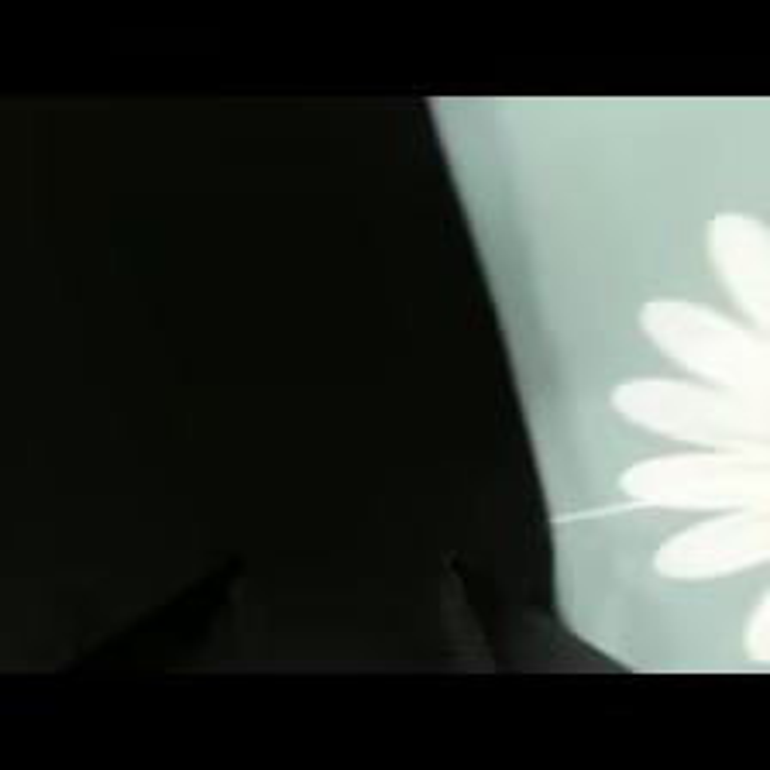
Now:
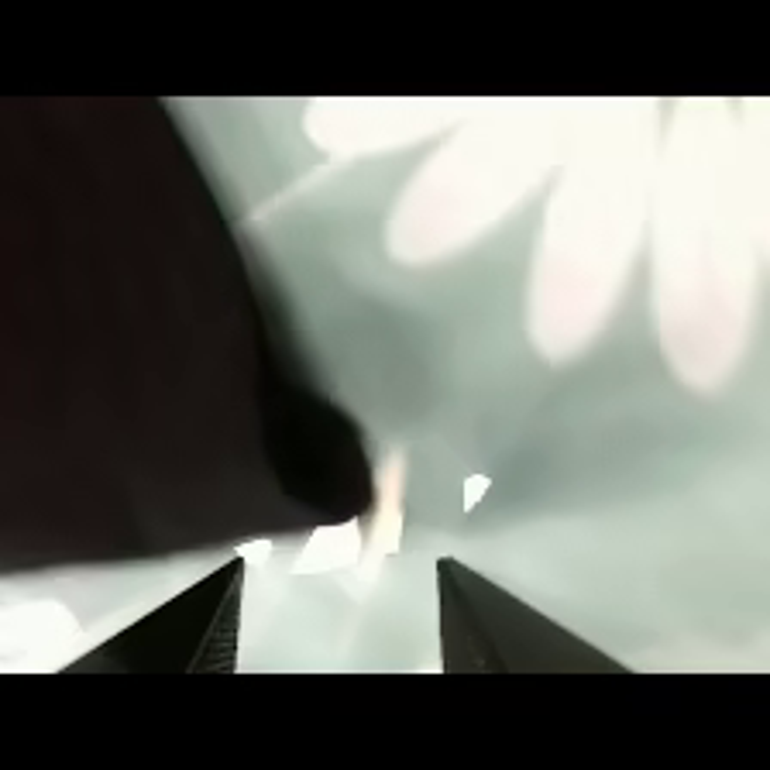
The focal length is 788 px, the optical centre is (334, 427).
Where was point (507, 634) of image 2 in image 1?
on the gripper
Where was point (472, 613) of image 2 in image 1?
on the gripper
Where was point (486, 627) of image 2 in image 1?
on the gripper
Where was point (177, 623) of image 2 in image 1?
on the gripper
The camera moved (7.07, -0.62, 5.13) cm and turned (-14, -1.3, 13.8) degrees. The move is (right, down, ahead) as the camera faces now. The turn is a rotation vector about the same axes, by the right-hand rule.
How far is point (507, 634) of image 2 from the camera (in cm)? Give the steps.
Same point in image 1: it moves with the camera, so can't triangulate
Estimated depth: about 14.9 cm
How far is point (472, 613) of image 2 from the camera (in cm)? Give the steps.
Same point in image 1: it moves with the camera, so can't triangulate
Estimated depth: about 16.3 cm
